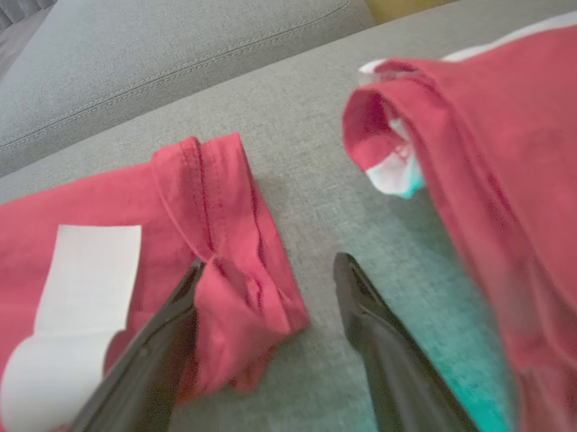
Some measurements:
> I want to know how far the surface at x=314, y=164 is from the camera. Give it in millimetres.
From where the picture was taken, the surface at x=314, y=164 is about 131mm away.
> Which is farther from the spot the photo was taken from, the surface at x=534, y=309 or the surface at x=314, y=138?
Of the surface at x=534, y=309 and the surface at x=314, y=138, the one farther from the camera is the surface at x=314, y=138.
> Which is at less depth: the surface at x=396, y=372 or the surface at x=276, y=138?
Of the surface at x=396, y=372 and the surface at x=276, y=138, the shallower in depth is the surface at x=396, y=372.
